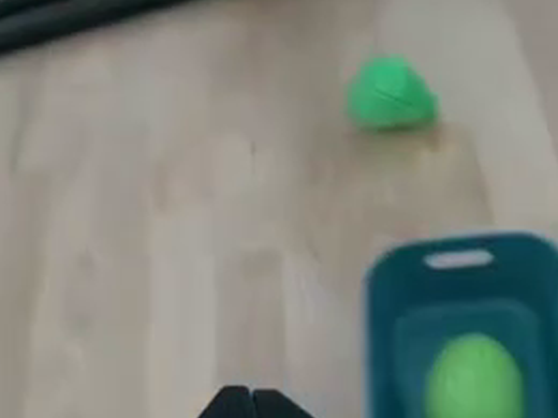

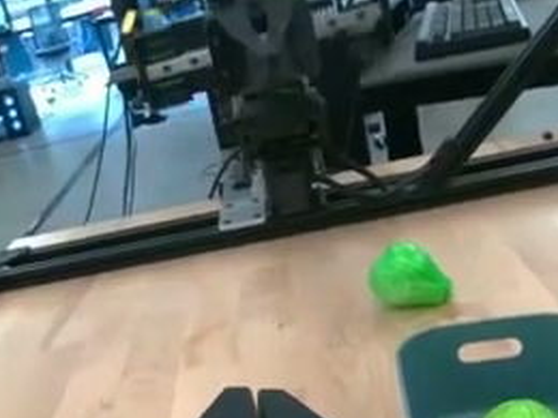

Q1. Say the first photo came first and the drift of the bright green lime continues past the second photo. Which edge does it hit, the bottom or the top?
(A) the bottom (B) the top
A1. (A)

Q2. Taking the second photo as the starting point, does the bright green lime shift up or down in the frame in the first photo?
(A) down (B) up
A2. (B)

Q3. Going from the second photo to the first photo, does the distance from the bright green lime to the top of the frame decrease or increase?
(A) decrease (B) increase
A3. (A)

